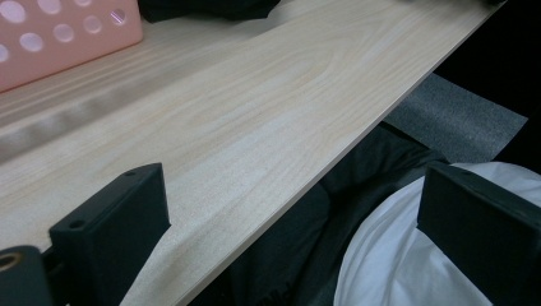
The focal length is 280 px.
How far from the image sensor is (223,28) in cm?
20.6

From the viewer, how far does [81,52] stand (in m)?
0.157

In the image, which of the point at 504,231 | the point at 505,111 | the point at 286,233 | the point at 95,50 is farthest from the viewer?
the point at 505,111

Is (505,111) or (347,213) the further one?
(505,111)

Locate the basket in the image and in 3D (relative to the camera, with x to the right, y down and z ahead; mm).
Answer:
(64, 38), at (-109, -61, 146)

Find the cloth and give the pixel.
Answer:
[203, 7]

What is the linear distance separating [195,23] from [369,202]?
232 mm

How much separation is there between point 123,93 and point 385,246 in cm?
24.1

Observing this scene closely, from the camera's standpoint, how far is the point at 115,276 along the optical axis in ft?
0.215

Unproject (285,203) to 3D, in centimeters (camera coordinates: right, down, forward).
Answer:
(0.7, 2.4, 13.1)

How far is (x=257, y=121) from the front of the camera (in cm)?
15.8

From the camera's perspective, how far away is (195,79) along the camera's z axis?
0.171 metres

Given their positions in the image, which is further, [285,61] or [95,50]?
[285,61]

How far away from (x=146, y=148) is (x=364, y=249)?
0.671 feet

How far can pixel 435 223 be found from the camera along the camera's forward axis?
8.7 cm

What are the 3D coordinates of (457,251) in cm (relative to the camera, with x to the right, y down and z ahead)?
(5.4, 2.8, 7.9)

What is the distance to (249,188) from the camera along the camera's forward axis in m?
0.133

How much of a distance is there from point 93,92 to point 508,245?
187 millimetres

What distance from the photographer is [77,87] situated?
15.4 cm
